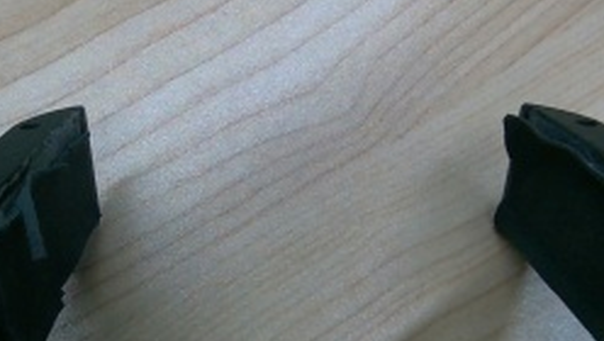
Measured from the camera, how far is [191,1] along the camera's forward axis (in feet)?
0.40

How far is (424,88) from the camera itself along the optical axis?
11.6 cm

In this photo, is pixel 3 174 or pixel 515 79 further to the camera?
pixel 515 79

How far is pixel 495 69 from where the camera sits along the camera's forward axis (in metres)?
0.12

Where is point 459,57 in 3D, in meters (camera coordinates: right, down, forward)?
(0.035, -0.025, 0.120)

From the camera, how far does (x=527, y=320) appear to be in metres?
0.10

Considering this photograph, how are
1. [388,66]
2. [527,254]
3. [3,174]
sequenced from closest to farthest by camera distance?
[3,174], [527,254], [388,66]

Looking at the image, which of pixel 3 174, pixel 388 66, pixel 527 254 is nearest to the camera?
pixel 3 174

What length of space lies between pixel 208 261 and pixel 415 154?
47 millimetres

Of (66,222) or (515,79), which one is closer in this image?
(66,222)

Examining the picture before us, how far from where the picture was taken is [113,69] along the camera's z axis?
113mm

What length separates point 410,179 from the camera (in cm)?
10.8

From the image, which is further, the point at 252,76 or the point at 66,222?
the point at 252,76

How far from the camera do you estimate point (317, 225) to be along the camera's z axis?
0.10 m

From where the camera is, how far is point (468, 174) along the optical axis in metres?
0.11

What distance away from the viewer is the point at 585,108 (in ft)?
0.38

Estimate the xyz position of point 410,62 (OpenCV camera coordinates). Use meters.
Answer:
(0.024, -0.024, 0.119)

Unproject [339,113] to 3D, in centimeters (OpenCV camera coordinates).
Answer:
(0.8, -1.2, 11.3)

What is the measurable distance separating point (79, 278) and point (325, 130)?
0.185 ft

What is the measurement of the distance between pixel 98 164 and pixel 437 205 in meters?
0.07

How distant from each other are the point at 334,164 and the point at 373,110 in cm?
1.5

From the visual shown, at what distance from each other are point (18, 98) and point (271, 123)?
5.5cm
